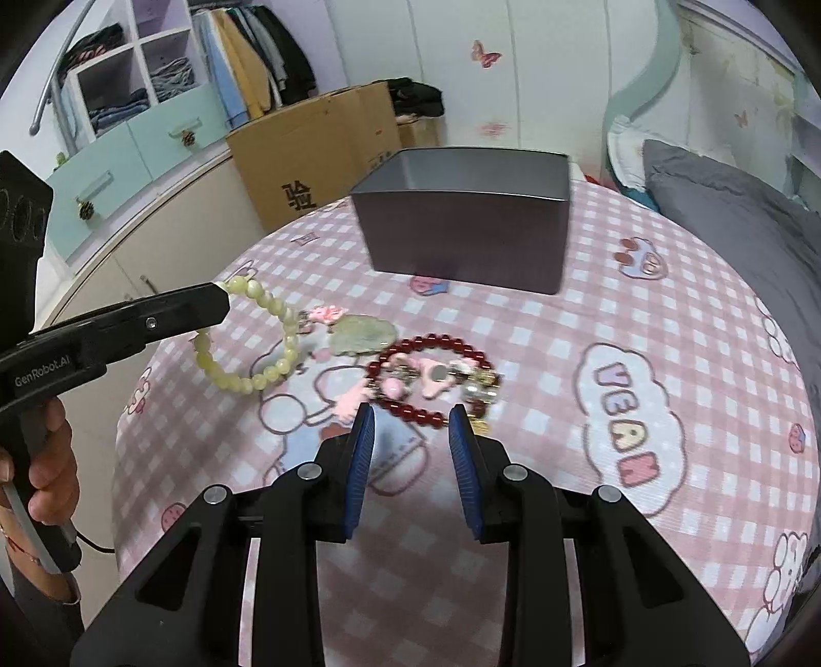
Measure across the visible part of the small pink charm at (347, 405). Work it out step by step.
Real span ≈ 2.2 cm
Endpoints: (337, 417), (366, 387)
Span in the image = √((366 - 337)² + (417 - 387)²) = 42 px
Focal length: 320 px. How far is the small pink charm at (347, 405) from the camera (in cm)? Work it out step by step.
Depth = focal length × real span / span in the image = 320 × 2.2 / 42 = 16.8 cm
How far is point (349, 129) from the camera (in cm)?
65.8
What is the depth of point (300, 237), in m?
0.301
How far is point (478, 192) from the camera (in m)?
0.157
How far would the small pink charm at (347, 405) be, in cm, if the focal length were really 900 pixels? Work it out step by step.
Depth = focal length × real span / span in the image = 900 × 2.2 / 42 = 47.1 cm
